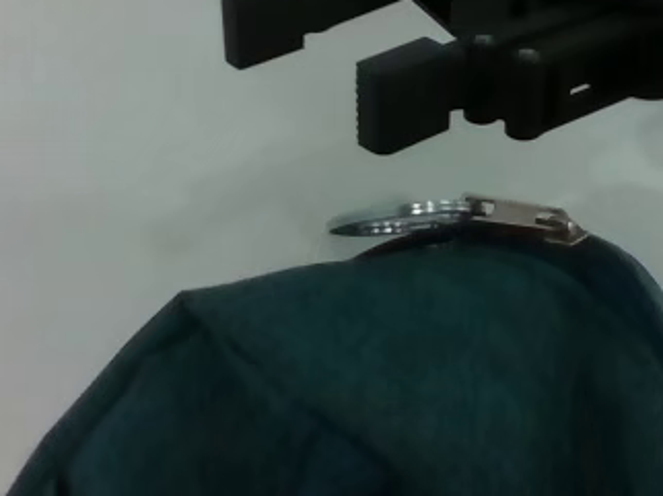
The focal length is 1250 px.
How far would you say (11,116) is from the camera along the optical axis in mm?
536

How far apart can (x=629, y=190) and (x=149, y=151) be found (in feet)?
0.670

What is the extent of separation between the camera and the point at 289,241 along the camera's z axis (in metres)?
0.497

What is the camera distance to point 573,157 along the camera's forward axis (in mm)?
546

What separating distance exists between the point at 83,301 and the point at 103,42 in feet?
0.525

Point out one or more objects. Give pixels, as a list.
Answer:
- metal zipper ring (419, 217)

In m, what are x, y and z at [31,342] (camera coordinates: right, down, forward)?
(-0.106, 0.034, 0.452)

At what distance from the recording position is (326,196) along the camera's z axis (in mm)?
517

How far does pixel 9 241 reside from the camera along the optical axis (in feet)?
1.594

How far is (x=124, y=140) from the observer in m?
0.532

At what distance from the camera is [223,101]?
21.88 inches

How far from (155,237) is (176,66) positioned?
4.31 inches

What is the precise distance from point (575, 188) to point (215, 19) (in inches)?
7.55

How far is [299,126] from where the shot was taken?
0.547m

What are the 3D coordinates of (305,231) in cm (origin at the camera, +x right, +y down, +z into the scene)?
(-1.0, -0.7, 50.2)
